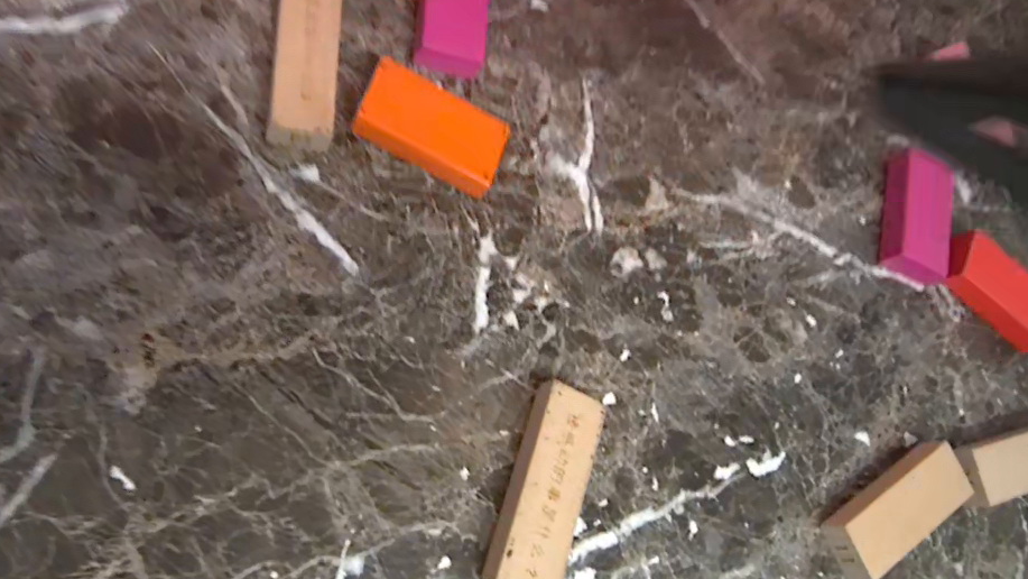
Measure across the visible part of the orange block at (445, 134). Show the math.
Physical size ≈ 6.1 cm
Edge pixels: (365, 93), (499, 163)
Apparent size = sqrt((499 - 365)^2 + (163 - 93)^2) = 151 px
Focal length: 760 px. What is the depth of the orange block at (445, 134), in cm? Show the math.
Distance = focal length * physical size / apparent size = 760 * 6.1 / 151 = 30.7 cm
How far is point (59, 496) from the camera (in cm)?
24.7
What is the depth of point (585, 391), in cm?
31.3
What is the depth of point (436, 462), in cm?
28.7
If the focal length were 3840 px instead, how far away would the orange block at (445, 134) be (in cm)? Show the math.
Distance = focal length * physical size / apparent size = 3840 * 6.1 / 151 = 155.1 cm
